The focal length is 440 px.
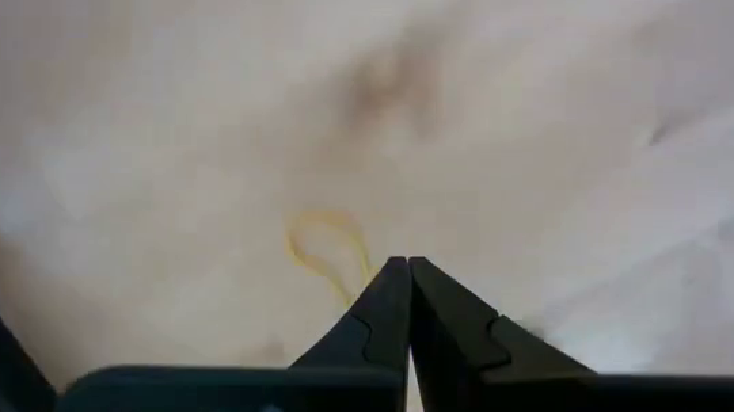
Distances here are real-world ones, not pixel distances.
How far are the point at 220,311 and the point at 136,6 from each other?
5.23 inches

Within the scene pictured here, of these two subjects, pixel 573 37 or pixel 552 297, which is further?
pixel 552 297

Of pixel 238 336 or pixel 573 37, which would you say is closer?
pixel 573 37

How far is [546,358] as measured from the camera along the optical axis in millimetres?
61

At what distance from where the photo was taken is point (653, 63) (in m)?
0.179

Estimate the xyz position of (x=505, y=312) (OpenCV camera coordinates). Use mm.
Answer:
(63, 49, 203)

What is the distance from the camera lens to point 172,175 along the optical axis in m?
0.184

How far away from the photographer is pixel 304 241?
192 mm

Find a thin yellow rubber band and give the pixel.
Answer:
[329,247]

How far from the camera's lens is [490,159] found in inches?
7.32

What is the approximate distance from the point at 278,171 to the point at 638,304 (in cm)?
17.3

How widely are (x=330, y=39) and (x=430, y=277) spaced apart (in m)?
0.118

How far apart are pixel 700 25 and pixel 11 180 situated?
0.292 metres

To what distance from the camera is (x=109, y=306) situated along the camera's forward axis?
0.647 ft

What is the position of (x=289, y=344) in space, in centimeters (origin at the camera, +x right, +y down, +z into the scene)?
(-3.6, 6.5, 20.4)

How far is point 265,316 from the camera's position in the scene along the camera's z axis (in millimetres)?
200

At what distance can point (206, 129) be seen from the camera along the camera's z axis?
0.180 m

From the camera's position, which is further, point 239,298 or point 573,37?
point 239,298
